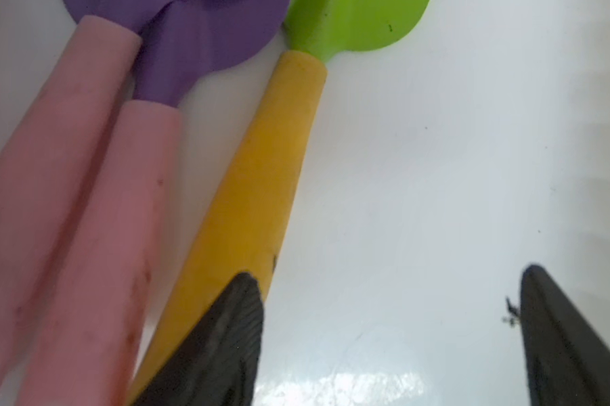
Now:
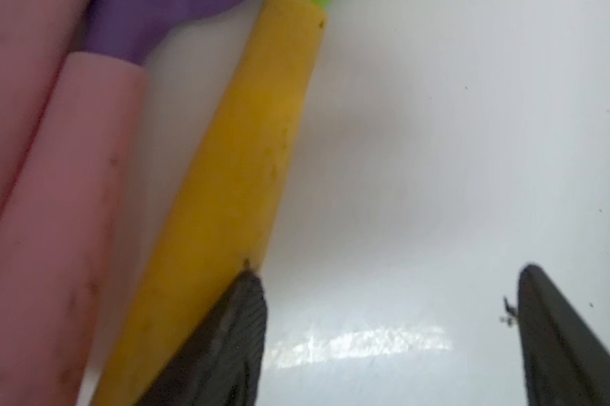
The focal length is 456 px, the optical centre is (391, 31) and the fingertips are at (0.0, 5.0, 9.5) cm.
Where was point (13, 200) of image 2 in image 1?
[88, 210]
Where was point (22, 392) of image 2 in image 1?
[104, 348]
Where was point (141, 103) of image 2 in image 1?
[178, 137]
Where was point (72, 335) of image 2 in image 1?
[134, 311]
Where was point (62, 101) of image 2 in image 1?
[121, 136]
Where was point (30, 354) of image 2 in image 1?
[109, 322]
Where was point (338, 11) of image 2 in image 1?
[334, 70]
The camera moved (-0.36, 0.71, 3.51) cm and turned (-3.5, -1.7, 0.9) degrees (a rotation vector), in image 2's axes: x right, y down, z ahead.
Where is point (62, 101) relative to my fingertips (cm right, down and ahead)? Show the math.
Match in image 1: (121, 136)
Lens distortion: small
Corrected for the turn = (121, 136) rotated by (3.5, 1.7, -0.9) degrees = (144, 110)
Parallax in x = 144 - 62 = 82 px
Pixels from centre = 144 - 391 = -247 px
Depth = (focal length * move right - pixels from centre * move ahead) / parallax = (456 * (-0.36) - (-247) * 3.51) / 82 = (-164.16 - (-866.97)) / 82 = 702.81 / 82 = 8.6 cm
Right of the camera = (x - centre x) * depth / focal length = (62 - 391) * 8.6 / 456 = -6.2 cm
Down from the camera = (y - centre y) * depth / focal length = (101 - 31) * 8.6 / 456 = 1.3 cm
From the fingertips = (right, down, depth) - fingertips = (-6.2, 1.3, 8.6) - (0.0, 5.0, 9.5) = (-6.2, -3.7, -0.9) cm
Between the fingers? no
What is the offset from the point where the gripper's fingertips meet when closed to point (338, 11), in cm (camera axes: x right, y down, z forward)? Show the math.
Match in image 1: (334, 70)
Lens distortion: small, but non-square pixels can throw off triangulation
Depth by eye: about 13.0 cm
Right of the camera = (x - centre x) * depth / focal length = (338 - 391) * 13.0 / 456 = -1.5 cm
Down from the camera = (y - centre y) * depth / focal length = (11 - 31) * 13.0 / 456 = -0.6 cm
From the fingertips = (right, down, depth) - fingertips = (-1.5, -0.6, 13.0) - (0.0, 5.0, 9.5) = (-1.5, -5.6, 3.5) cm
Between the fingers? no
